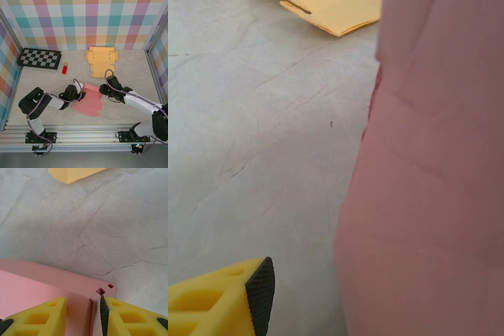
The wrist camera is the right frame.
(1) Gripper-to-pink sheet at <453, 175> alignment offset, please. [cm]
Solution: Right: 3.7 cm, then up: 3.1 cm
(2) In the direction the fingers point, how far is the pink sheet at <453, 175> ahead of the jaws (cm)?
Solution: About 1.2 cm
